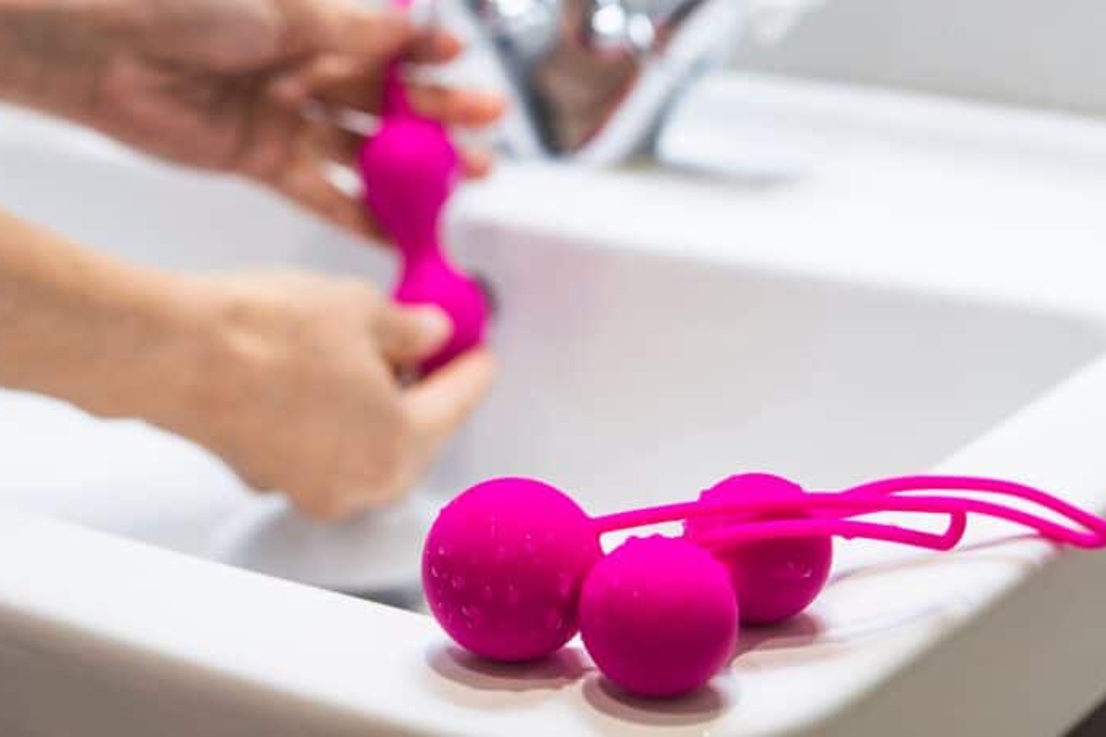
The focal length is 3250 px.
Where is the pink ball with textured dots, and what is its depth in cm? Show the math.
Location: (508, 569)
Endpoints: (484, 657), (532, 479)
Size in pixels = √((532 − 484)² + (657 − 479)²) = 184 px
Actual size ≈ 3.6 cm
Distance = focal length × actual size / size in pixels = 3250 × 3.6 / 184 = 63.6 cm
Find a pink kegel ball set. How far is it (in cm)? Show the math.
Location: (685, 577)
Endpoints: (430, 601), (1098, 518)
Size in pixels = √((1098 − 430)² + (601 − 518)²) = 673 px
Actual size ≈ 13.4 cm
Distance = focal length × actual size / size in pixels = 3250 × 13.4 / 673 = 64.7 cm
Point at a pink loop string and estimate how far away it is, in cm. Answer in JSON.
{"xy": [879, 500], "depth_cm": 66.7}
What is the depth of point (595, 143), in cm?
105.3
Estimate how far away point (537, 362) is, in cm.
100.9
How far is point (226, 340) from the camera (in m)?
0.843
